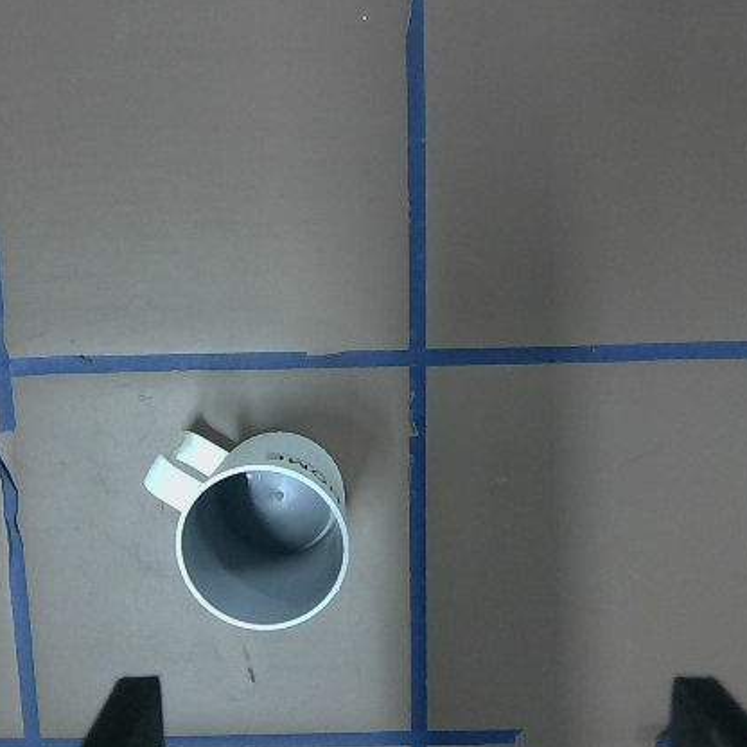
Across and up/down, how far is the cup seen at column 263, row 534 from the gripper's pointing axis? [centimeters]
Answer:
left by 6.4; down by 6.1
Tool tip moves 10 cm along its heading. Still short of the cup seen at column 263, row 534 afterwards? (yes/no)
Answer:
Yes.
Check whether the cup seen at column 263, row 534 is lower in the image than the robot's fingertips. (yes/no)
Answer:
No.
